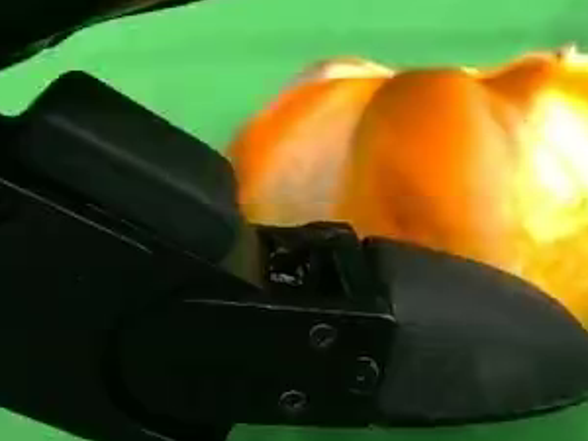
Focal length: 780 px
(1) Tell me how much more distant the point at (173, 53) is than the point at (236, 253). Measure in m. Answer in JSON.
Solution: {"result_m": 0.201}
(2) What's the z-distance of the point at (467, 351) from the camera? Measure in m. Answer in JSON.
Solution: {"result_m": 0.092}
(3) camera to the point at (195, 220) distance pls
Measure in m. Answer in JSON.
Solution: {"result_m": 0.086}
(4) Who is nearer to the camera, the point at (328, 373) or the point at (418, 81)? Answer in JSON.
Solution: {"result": "point at (328, 373)"}
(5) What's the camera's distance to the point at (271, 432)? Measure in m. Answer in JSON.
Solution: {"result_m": 0.156}
